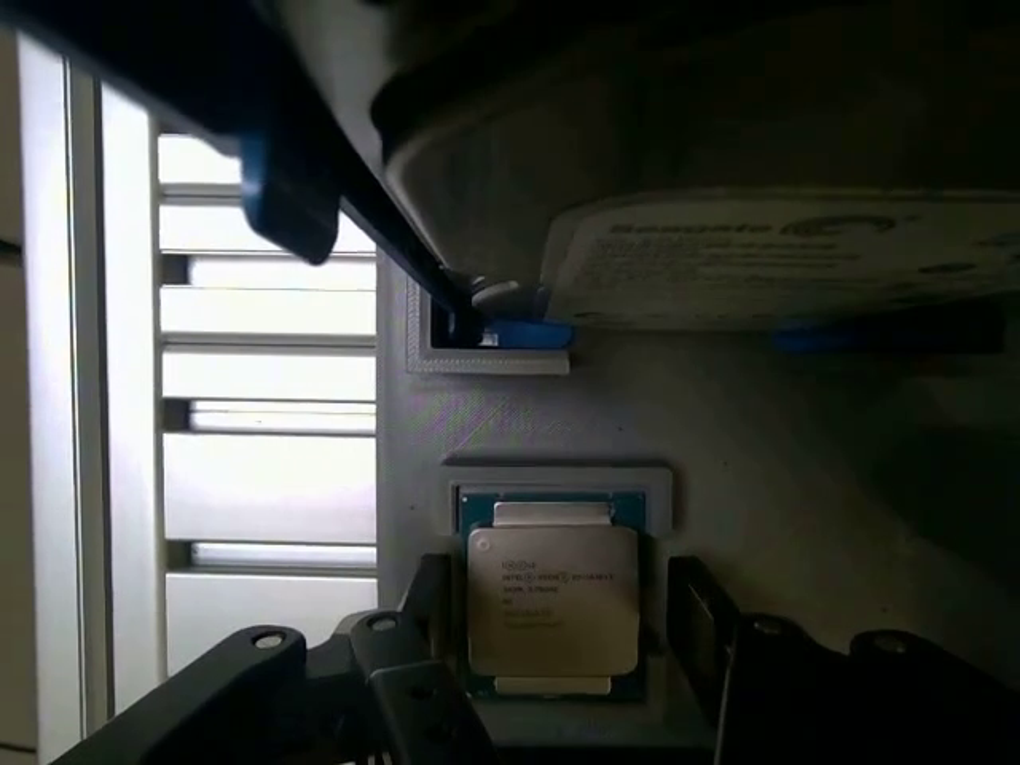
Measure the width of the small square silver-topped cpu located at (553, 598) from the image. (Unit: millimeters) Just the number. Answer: 41
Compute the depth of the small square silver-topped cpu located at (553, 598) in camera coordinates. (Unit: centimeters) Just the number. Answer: 15.0
